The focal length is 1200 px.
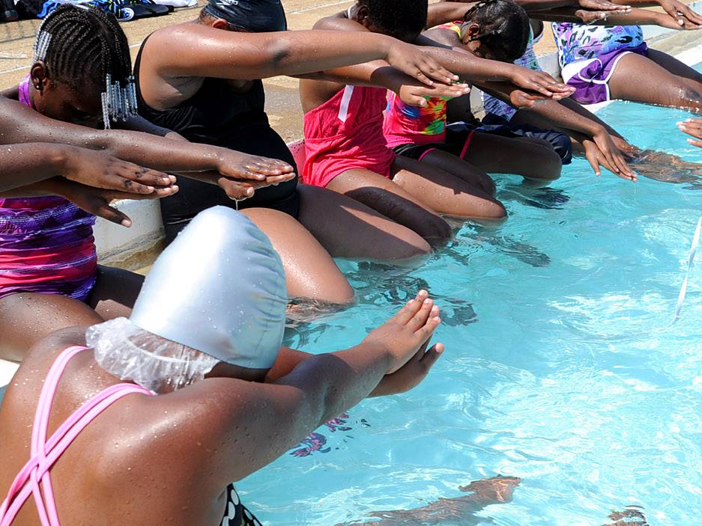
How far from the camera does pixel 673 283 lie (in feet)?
20.2

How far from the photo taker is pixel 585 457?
14.9 ft

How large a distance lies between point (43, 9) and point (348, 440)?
22.3 feet

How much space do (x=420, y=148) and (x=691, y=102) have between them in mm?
2431

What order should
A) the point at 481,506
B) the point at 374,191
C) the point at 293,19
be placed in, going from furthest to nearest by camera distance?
the point at 293,19 > the point at 374,191 > the point at 481,506

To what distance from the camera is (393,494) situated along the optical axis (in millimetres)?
4258

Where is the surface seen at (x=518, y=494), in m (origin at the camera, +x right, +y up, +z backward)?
(0.60, -0.83, -4.23)

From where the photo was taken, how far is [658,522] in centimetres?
410

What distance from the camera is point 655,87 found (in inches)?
320

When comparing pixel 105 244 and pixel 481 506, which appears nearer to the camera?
pixel 481 506

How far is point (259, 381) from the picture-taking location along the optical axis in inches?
96.5

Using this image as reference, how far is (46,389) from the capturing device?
7.68 feet

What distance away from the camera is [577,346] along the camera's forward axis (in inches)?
214

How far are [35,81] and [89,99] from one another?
190 millimetres

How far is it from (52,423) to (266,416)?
40 centimetres

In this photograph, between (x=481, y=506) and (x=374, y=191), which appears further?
(x=374, y=191)

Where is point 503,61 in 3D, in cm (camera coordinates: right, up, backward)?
(76, 100, -601)

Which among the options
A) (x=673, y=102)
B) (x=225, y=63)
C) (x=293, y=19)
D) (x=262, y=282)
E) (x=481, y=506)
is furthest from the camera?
(x=293, y=19)

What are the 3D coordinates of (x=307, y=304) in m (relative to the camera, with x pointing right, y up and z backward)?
(-0.19, -0.18, -5.24)

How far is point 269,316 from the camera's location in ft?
7.89

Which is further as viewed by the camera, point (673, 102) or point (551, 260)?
point (673, 102)

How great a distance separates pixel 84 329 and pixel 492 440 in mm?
2386

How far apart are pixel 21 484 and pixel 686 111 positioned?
7003 millimetres
